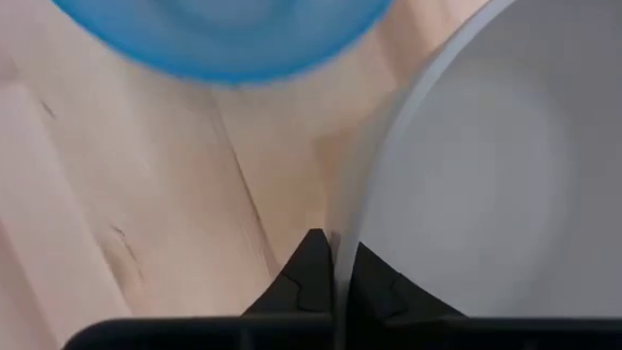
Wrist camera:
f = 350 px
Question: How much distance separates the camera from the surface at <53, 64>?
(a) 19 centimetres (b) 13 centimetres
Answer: a

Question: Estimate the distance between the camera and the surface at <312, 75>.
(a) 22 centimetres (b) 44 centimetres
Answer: a

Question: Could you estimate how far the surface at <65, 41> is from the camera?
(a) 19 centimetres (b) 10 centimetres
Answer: a

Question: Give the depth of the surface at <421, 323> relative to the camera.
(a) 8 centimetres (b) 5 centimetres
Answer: b

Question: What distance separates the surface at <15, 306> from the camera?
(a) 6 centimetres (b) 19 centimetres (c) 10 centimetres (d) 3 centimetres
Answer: b

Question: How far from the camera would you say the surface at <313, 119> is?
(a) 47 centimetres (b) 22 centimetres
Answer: b

